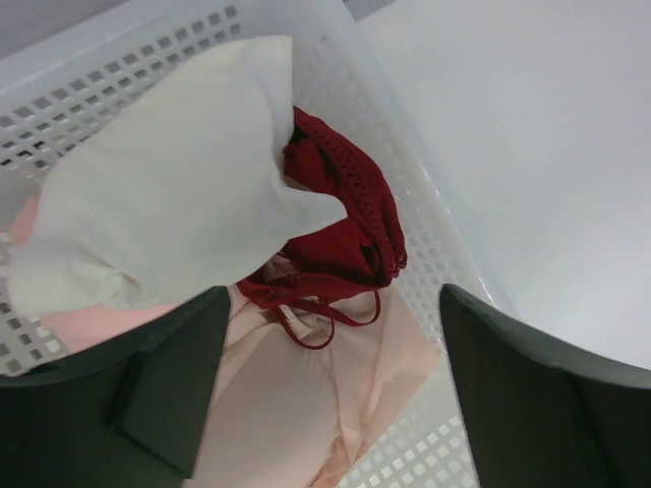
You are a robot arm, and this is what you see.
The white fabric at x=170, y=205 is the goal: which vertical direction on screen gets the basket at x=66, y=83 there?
down
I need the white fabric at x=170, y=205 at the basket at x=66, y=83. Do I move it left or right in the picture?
left
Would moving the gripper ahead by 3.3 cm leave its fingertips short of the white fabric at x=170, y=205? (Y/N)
Y
